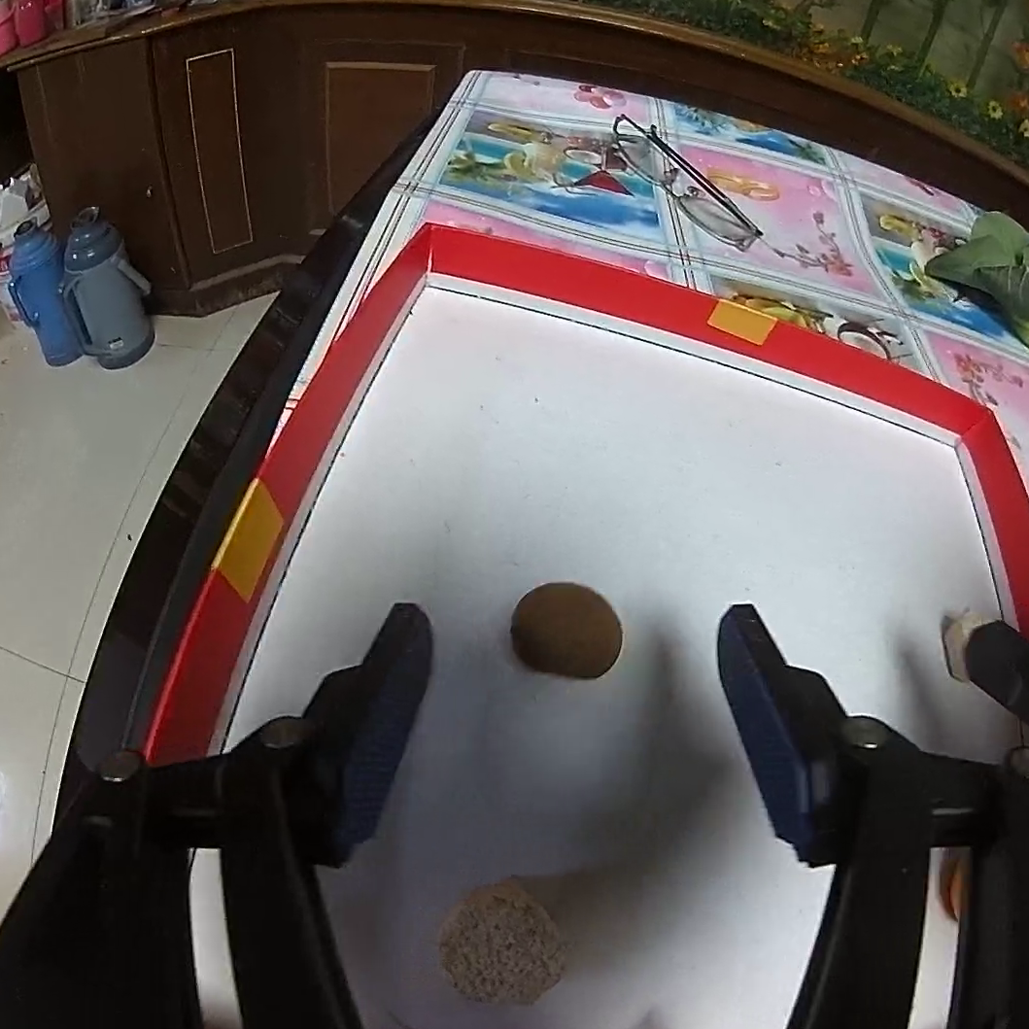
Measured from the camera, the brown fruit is 140 mm away.
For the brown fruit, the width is 28 mm.
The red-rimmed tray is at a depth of 205 mm.
